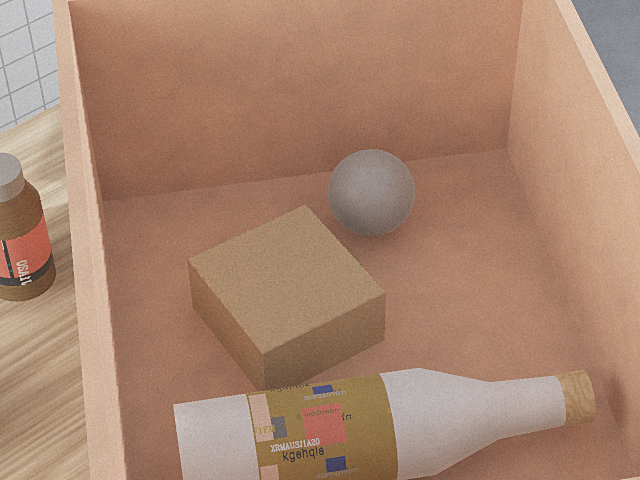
**Question:** For this image, determine the depth of the box at [287, 300]. (Unit: mm)
**Answer:** The camera is separated from the box at [287, 300] by 831 millimeters.

**Question:** Depth-wise, which is further back, the bottle at [370, 425] or the ball at [371, 192]?
**Answer:** Comparing how far the bottle at [370, 425] and the ball at [371, 192] are from the camera, the farther is the ball.

**Question:** Find the distance between the spot at pixel [548, 133] and the ball at [371, 192]. (Unit: mm)
**Answer:** Between the spot at pixel [548, 133] and the ball at [371, 192], the distance is 116 millimeters.

**Question:** How far from the box at [287, 300] is the spot at pixel [635, 110] (mm)?
**Answer:** The spot at pixel [635, 110] and the box at [287, 300] are 1408 millimeters apart.

**Question:** Is the spot at pixel [635, 110] less than 3000 millimeters from the camera?
**Answer:** Yes.

